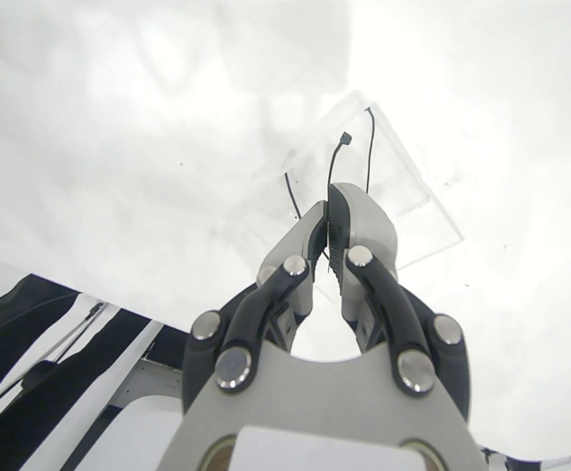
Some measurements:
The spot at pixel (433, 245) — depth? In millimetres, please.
It's about 170 mm away.
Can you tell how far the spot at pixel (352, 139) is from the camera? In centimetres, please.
Roughly 13.4 cm from the viewpoint.
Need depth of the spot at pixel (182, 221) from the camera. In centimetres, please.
About 19.7 cm.
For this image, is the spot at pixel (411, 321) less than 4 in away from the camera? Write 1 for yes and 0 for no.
1
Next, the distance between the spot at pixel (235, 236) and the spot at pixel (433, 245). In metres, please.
They're about 0.154 m apart.
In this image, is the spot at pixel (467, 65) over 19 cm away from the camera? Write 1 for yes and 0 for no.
0
